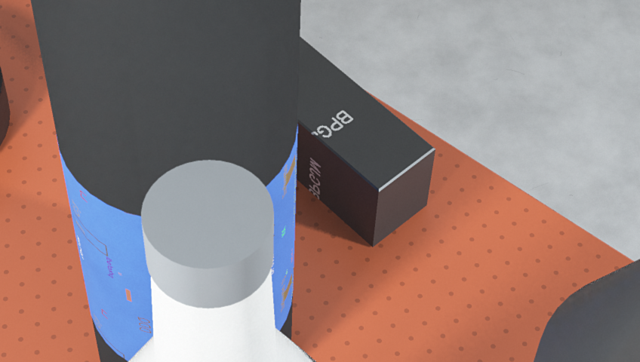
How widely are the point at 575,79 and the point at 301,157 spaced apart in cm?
101.1

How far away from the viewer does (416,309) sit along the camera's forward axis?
662mm

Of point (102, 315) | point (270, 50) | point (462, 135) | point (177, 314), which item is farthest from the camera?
point (462, 135)

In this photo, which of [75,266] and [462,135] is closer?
[75,266]

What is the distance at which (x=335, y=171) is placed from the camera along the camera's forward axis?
66.5cm

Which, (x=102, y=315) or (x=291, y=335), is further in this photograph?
(x=291, y=335)

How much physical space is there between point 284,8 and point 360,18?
124.7 cm

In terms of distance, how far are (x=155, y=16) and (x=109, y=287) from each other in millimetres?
157

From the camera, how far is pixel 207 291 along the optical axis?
0.323 m

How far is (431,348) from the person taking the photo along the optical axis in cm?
65.0

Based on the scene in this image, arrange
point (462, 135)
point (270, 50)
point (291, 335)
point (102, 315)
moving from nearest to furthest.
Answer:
point (270, 50)
point (102, 315)
point (291, 335)
point (462, 135)

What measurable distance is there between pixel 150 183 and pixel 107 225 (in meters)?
0.040

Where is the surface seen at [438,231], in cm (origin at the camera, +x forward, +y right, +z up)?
(68.8, 5.7, -2.4)

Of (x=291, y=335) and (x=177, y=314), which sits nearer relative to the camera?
(x=177, y=314)

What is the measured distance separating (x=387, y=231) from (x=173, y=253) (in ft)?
1.211

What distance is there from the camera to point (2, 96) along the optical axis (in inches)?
27.36

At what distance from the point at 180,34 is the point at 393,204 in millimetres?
251

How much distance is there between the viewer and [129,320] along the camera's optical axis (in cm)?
56.5

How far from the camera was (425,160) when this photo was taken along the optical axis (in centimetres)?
65.9

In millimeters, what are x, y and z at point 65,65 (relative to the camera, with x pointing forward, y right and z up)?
(452, -80, 36)

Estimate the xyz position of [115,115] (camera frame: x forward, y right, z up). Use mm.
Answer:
(457, -65, 21)

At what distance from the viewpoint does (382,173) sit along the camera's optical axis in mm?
649

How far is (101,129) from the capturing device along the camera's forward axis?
0.467 metres
